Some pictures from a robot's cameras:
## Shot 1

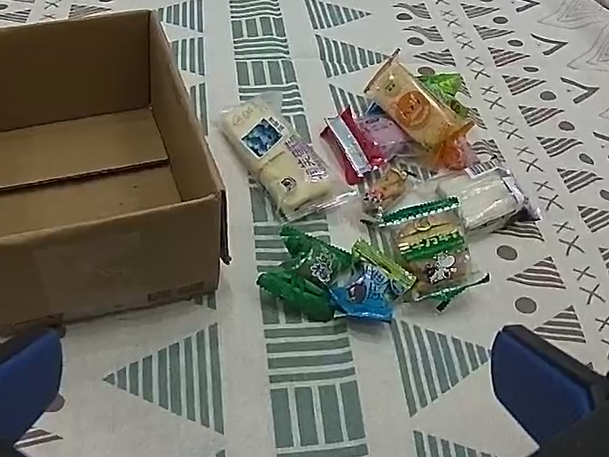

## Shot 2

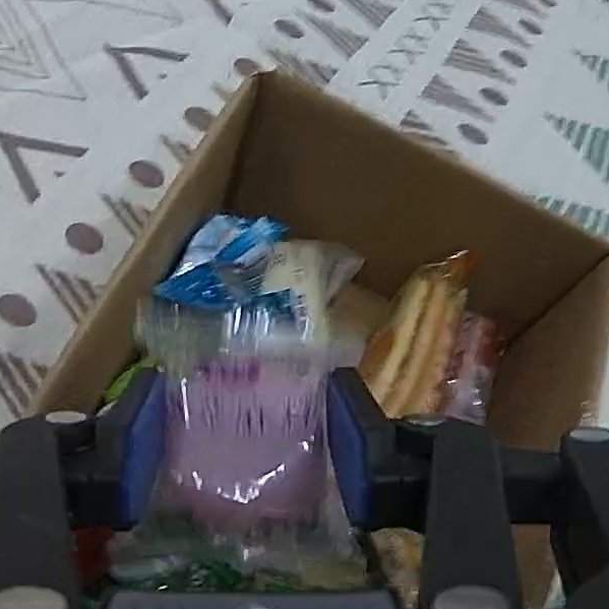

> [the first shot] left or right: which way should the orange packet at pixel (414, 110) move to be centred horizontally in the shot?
left
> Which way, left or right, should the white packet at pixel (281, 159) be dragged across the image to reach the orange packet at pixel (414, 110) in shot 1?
right
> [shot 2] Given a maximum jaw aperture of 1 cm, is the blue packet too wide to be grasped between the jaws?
Yes.
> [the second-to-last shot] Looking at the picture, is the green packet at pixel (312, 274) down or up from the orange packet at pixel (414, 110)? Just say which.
down
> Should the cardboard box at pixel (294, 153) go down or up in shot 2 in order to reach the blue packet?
down
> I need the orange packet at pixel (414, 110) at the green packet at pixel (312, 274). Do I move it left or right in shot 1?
left
